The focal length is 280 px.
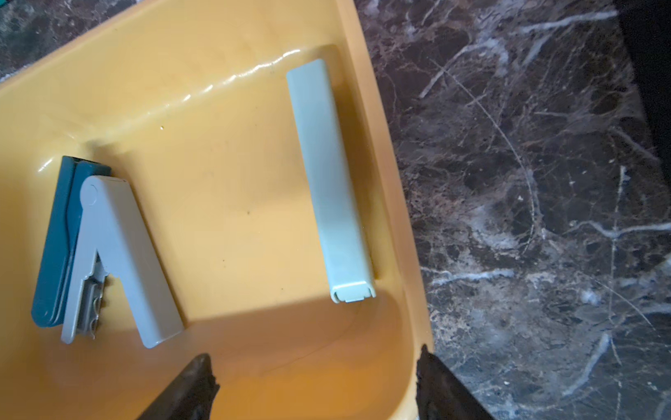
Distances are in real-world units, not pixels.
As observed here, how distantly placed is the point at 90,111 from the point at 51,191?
4.18 inches

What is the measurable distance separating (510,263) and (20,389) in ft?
1.283

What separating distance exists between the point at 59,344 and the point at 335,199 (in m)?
0.303

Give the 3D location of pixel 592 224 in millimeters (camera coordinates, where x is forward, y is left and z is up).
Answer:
(176, -149, -8)

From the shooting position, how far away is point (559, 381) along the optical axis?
176mm

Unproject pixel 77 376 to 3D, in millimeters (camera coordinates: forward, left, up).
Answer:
(233, 236, -142)

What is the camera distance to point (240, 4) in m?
0.167

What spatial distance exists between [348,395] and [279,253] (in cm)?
9.7

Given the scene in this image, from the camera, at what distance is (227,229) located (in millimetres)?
217

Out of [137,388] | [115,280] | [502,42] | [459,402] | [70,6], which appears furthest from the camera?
[70,6]

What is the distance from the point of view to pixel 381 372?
160mm

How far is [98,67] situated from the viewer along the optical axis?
0.182 m

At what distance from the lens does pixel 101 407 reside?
7.94 inches

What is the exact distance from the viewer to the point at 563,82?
0.182 meters

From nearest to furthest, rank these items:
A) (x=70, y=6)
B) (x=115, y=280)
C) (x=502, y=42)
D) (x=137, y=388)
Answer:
(x=502, y=42) → (x=137, y=388) → (x=115, y=280) → (x=70, y=6)

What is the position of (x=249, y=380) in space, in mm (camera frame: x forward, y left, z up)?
(194, 63, -114)

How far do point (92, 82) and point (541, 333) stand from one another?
0.346 m

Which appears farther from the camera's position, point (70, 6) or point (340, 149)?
point (70, 6)

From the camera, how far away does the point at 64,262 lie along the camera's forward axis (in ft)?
0.715

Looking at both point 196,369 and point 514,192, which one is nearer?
point 196,369

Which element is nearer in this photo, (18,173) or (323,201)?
(323,201)

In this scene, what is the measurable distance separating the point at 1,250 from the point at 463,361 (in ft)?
1.272

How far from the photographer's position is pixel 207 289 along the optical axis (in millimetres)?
219
